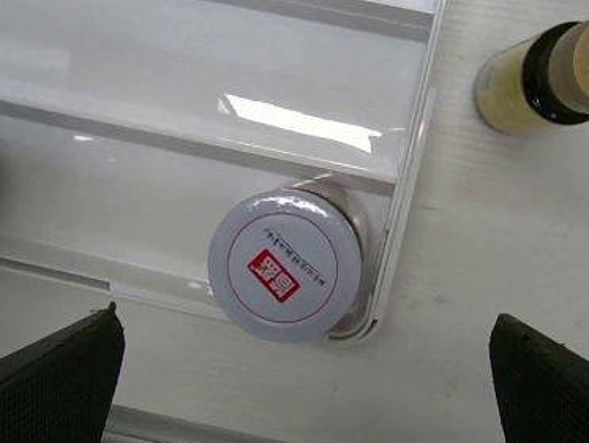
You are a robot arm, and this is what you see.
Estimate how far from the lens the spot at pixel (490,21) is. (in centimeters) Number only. 32.0
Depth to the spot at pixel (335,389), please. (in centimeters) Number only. 36.0
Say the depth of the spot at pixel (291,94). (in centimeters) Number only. 33.5
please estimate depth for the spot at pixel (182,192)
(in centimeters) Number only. 35.0
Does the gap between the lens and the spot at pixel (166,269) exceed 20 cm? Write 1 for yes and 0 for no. 1
